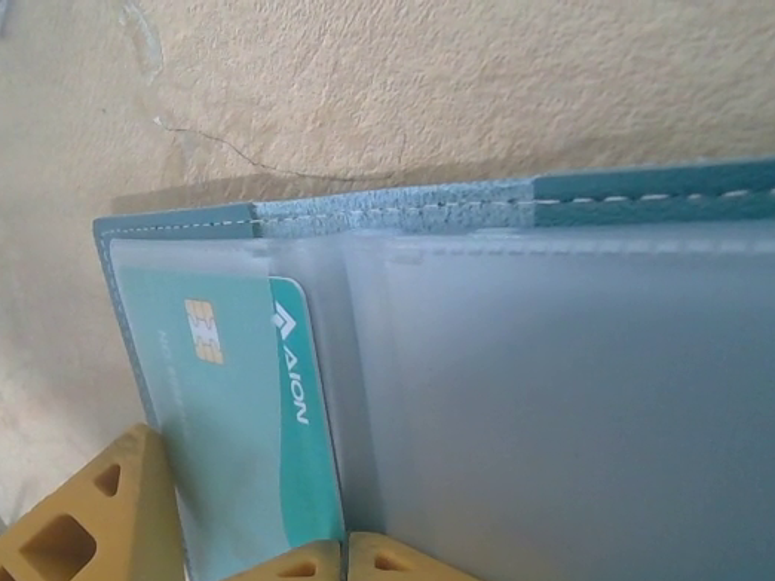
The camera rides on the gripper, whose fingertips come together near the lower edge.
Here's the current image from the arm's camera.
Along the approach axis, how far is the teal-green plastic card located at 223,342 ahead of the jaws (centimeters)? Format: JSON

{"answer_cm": 1.8}

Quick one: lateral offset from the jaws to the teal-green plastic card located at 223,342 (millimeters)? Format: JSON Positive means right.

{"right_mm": -21}

